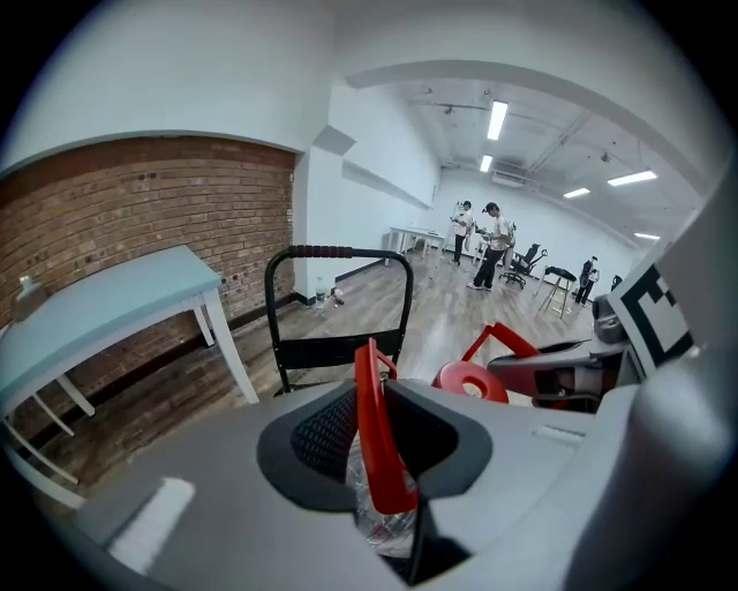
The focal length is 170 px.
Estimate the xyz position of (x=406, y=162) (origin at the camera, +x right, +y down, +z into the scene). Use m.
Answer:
(0.702, -2.388, 2.643)

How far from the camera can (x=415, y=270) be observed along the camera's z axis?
3.18m

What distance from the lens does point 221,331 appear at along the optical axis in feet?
1.59

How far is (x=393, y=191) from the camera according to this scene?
2851mm

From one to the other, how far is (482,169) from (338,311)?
5194 millimetres

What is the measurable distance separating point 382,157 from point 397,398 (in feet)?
8.95

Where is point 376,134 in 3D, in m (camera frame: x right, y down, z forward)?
(0.114, -2.021, 1.726)

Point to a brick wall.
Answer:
(151, 208)

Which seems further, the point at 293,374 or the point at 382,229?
the point at 382,229

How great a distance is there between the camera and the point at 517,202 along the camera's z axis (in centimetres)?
387.9

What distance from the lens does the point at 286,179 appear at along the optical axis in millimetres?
1195

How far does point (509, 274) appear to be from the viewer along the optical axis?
147.93 inches

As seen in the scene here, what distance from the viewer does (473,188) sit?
445.5 centimetres

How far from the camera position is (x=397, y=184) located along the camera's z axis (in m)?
2.62

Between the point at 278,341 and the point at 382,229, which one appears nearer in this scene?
the point at 278,341

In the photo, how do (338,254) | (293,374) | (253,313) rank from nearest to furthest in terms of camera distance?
(338,254) → (293,374) → (253,313)

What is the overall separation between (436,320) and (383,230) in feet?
6.39

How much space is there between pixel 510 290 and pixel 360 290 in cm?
318.6
